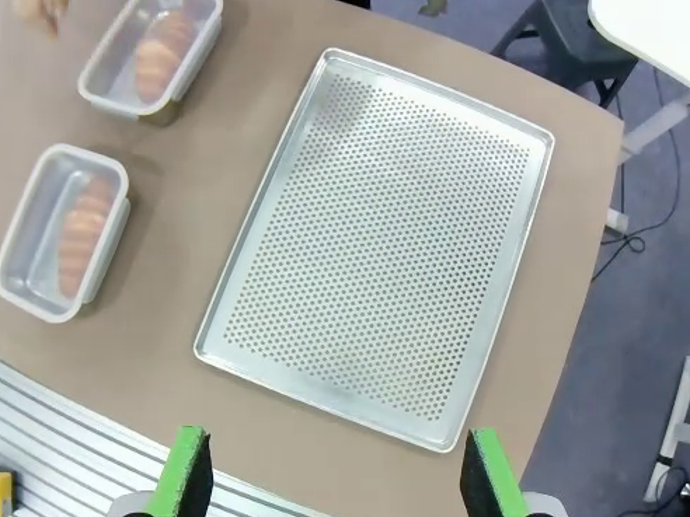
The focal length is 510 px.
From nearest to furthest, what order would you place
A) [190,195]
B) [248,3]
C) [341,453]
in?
[341,453]
[190,195]
[248,3]

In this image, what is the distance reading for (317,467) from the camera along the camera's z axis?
522mm

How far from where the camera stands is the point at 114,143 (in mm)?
584

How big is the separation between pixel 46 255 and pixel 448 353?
496mm

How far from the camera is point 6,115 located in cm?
59.1

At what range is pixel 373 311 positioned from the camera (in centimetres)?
55.4

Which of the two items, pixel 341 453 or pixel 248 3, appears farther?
pixel 248 3

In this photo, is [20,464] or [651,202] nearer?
[20,464]

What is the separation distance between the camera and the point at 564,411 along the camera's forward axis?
4.570 feet

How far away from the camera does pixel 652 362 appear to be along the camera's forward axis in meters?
1.434

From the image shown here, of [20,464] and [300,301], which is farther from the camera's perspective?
[20,464]

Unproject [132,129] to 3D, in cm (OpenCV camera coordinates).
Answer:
(-26.6, -16.6, 58.8)

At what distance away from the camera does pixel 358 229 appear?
0.571m

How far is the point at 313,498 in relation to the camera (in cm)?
51.6

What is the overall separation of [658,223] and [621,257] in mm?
212

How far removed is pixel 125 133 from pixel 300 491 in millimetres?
479

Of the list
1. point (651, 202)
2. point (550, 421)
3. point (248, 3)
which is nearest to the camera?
point (248, 3)

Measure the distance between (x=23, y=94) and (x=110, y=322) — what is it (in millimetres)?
367

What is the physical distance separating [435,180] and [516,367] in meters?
0.237

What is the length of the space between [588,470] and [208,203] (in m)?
1.420

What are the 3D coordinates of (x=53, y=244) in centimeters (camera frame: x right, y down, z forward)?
(-35.9, -2.3, 55.8)

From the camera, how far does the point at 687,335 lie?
1.454 meters

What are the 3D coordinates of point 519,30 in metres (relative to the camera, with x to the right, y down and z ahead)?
(0.527, -0.702, 1.377)
